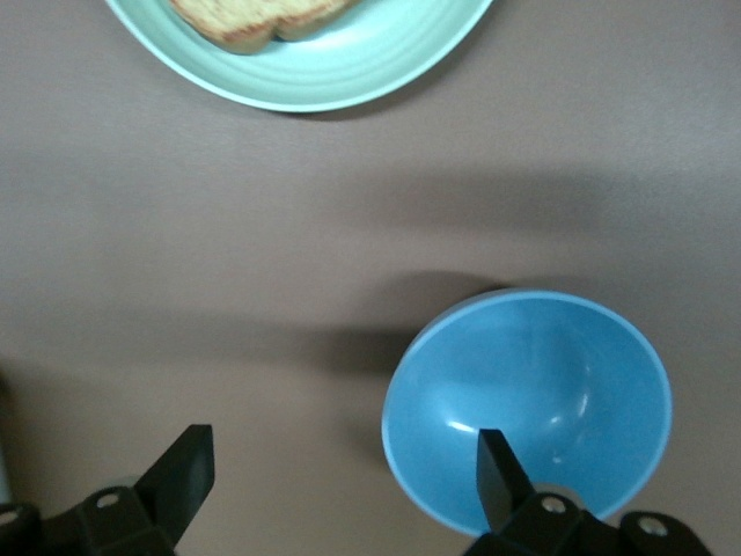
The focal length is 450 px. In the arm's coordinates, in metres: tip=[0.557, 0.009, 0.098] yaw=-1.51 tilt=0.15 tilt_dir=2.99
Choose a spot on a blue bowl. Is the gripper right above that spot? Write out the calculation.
Blue bowl: at (547, 367)
Where the gripper would land: (361, 348)
Offset right in the picture ≈ 0.106 m
Offset up in the picture ≈ -0.008 m
Picture right, in the arm's axes = (cos(yaw), sin(yaw)) = (cos(-1.51), sin(-1.51)) = (0.061, -0.998)
Picture up, in the arm's axes = (-sin(yaw), cos(yaw)) = (0.998, 0.061)
Move = offset right * picture right + offset up * picture up = 0.106 * (0.061, -0.998) + (-0.008) * (0.998, 0.061) = (-0.002, -0.106) m
Target = tip + move = (0.557, 0.009) + (-0.002, -0.106) = (0.555, -0.097) m
Distance to move = sqrt((-0.002)^2 + (-0.106)^2) = 0.106 m
Lined up (within 0.02 m)? 0.106 >= 0.02, so no
